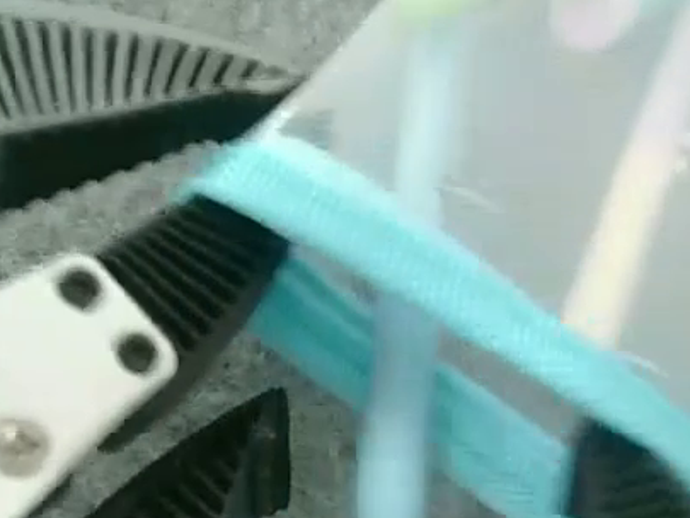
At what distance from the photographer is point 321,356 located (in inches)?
6.19

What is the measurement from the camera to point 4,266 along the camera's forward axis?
0.698 ft

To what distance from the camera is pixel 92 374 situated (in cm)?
9.6

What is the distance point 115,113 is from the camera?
124 millimetres

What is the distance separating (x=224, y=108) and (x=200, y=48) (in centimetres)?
1.1

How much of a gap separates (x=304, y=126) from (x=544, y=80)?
0.079m

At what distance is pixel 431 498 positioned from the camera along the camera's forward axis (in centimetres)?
20.6

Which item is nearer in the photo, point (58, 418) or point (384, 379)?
point (58, 418)

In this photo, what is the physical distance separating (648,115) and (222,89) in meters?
0.118

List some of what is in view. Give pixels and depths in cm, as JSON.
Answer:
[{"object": "pen", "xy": [397, 384], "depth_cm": 15.5}]

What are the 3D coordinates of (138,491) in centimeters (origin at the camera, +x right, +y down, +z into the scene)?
(-2.7, 3.1, 10.1)

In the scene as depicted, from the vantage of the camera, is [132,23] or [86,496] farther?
[86,496]

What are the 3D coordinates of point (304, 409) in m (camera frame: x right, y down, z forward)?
(-0.011, 0.041, 0.209)

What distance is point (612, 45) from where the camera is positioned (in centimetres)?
20.6

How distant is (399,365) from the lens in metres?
0.155

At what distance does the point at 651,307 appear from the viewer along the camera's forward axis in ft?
0.596

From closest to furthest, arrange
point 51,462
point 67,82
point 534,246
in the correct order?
point 51,462 < point 67,82 < point 534,246

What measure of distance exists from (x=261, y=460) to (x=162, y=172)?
0.126m
